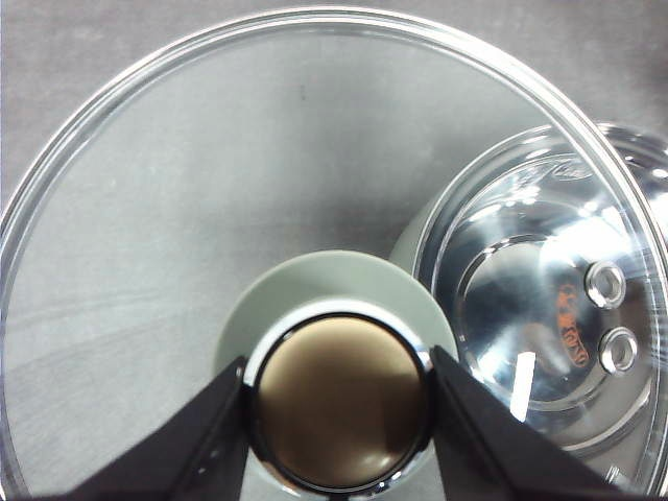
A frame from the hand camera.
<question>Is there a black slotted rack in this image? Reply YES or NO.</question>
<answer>NO</answer>
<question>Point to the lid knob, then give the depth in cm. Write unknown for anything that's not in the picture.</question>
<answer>(339, 401), 8.7 cm</answer>
